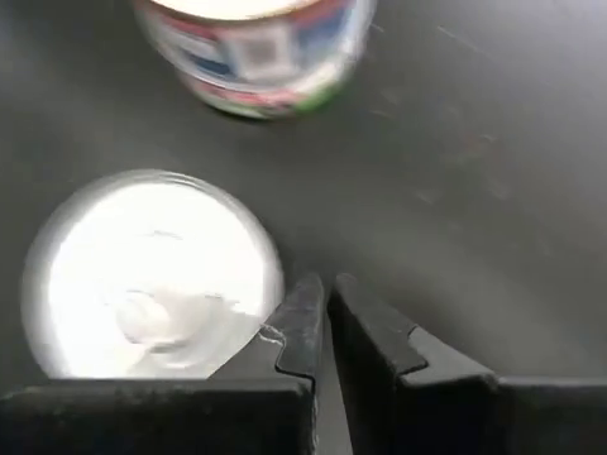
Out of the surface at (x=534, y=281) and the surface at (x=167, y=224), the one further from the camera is the surface at (x=534, y=281).
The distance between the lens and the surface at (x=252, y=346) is seven centimetres.
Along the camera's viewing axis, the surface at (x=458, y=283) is seventeen centimetres out.
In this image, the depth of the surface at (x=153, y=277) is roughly fourteen centimetres.
